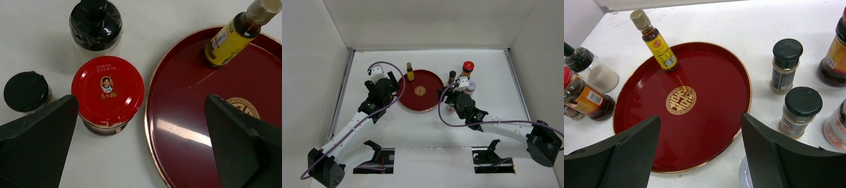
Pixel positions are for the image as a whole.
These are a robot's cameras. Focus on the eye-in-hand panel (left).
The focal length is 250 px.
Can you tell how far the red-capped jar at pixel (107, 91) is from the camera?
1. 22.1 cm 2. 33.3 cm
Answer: 1
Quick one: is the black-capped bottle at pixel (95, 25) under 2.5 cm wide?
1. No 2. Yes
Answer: 1
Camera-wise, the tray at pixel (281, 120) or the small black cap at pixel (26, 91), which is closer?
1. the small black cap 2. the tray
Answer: 1
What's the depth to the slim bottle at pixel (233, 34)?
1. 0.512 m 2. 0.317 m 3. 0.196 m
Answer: 2
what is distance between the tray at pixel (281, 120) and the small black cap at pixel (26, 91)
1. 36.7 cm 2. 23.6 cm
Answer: 1
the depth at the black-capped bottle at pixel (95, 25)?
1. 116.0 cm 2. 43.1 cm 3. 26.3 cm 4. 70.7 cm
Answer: 3
